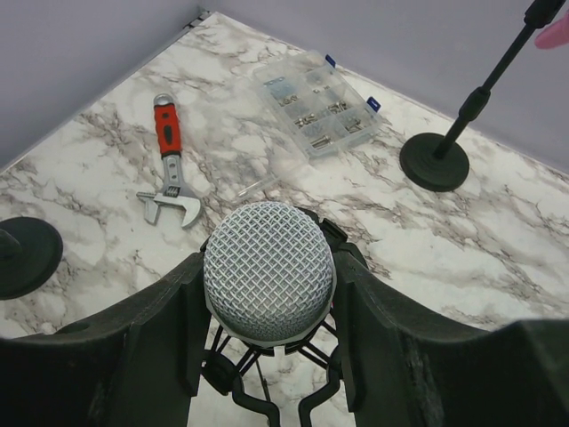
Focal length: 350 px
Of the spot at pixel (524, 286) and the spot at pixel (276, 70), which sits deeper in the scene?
I think the spot at pixel (276, 70).
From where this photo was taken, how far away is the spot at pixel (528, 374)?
Approximately 34 millimeters.
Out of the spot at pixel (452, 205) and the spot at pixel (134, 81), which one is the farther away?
The spot at pixel (134, 81) lies farther out.
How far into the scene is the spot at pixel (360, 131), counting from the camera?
About 534 millimeters from the camera.
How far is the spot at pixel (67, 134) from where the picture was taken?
About 545 millimeters from the camera.
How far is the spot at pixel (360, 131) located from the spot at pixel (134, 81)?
Roughly 403 millimeters.
